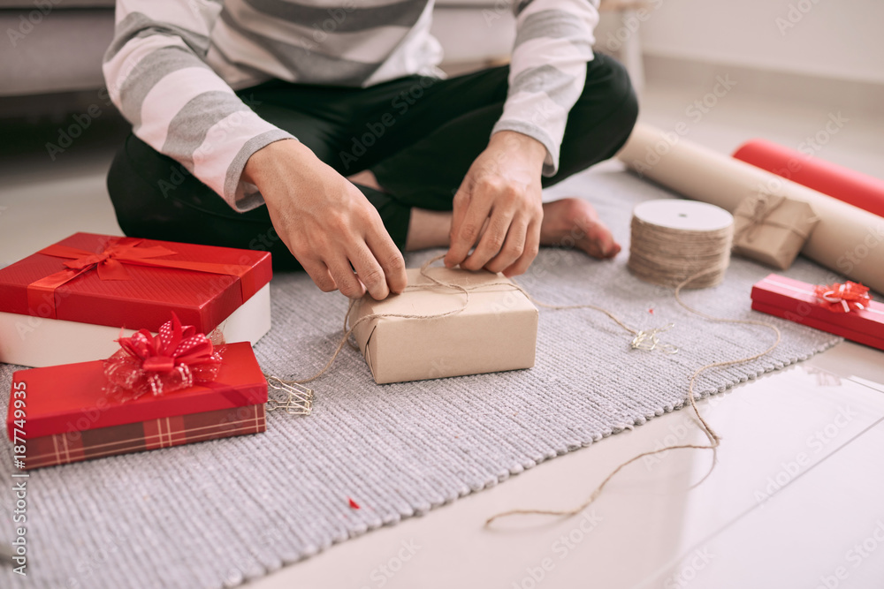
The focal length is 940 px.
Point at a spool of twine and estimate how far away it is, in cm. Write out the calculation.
Pixel: (681, 243)
Opposite edges: (631, 240), (730, 245)
Span in the image = √((730 − 631)² + (245 − 240)²) = 99 px
Actual span ≈ 11.5 cm
Depth = focal length × actual span ÷ span in the image = 940 × 11.5 ÷ 99 = 109.2 cm
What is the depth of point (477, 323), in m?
0.85
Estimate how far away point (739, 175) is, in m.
1.29
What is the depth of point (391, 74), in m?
1.15
